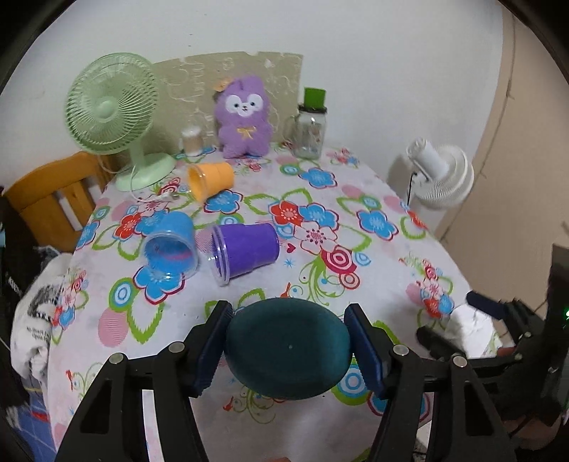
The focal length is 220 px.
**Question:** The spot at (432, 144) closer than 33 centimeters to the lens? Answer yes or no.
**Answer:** No

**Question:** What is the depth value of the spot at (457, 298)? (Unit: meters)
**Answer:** About 0.273 meters.

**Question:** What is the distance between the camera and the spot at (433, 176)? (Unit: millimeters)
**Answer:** Around 635 millimeters.

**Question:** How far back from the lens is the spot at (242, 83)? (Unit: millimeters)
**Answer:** Depth: 432 millimeters.

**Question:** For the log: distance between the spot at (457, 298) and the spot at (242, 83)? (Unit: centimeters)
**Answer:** 65.7 centimeters or so.

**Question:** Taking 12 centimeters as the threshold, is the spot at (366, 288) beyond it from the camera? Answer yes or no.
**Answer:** Yes

